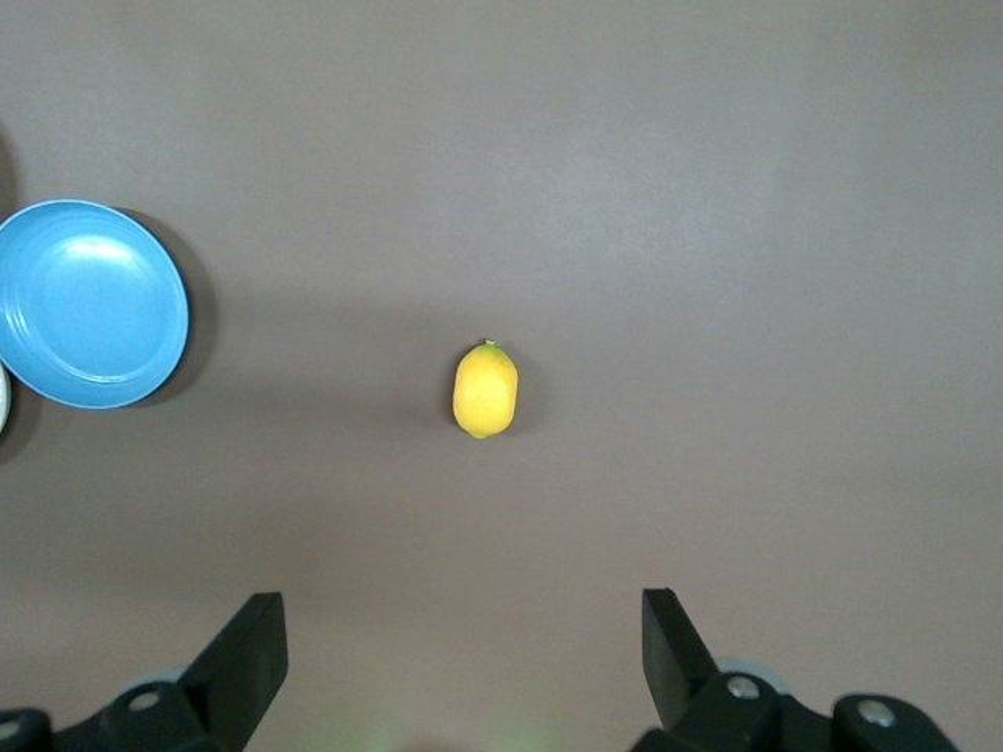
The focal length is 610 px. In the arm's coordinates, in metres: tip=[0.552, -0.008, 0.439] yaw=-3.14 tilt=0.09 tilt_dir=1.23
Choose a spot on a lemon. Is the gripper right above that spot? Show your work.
Lemon: pixel (486, 375)
Going straight down, the gripper lands at: (501, 357)
Offset right in the picture: about -0.013 m
Offset up in the picture: about -0.013 m
Picture right, in the arm's axes = (cos(yaw), sin(yaw)) = (cos(-3.14), sin(-3.14)) = (-1.000, -0.002)
Picture up, in the arm's axes = (-sin(yaw), cos(yaw)) = (0.002, -1.000)
Move = offset right * picture right + offset up * picture up = -0.013 * (-1.000, -0.002) + (-0.013) * (0.002, -1.000) = (0.013, 0.013) m
New position = tip + move = (0.552, -0.008) + (0.013, 0.013) = (0.565, 0.005) m
Distance to move = sqrt(0.013^2 + 0.013^2) = 0.018 m
Lined up (within 0.02 m)? 0.018 < 0.02, so yes
